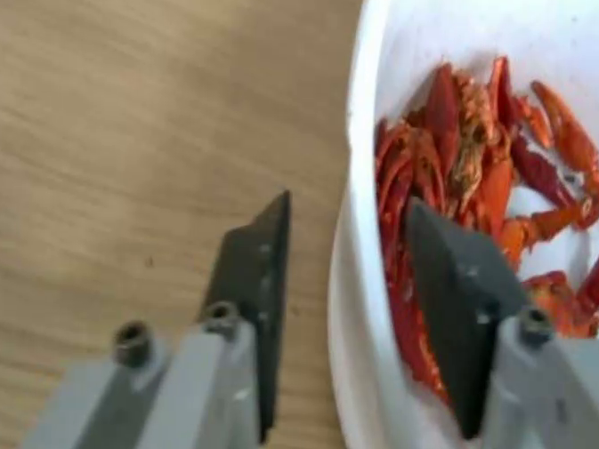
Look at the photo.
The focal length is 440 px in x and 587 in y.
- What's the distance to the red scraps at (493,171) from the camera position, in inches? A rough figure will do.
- 7 in
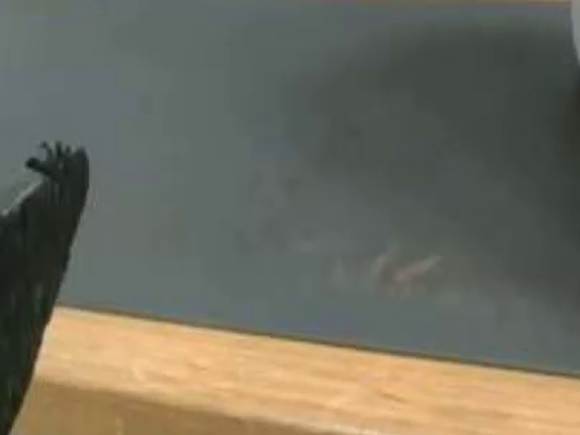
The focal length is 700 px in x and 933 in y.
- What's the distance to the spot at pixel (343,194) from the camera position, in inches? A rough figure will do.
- 14 in
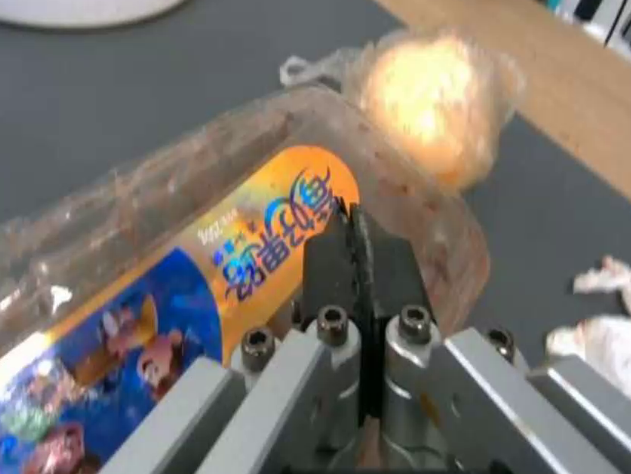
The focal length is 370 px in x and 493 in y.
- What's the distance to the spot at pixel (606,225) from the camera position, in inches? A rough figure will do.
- 9 in
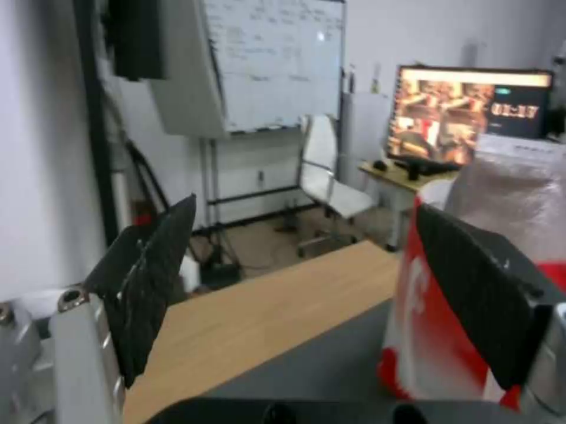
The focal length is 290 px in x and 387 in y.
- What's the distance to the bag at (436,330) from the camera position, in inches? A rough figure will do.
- 14 in
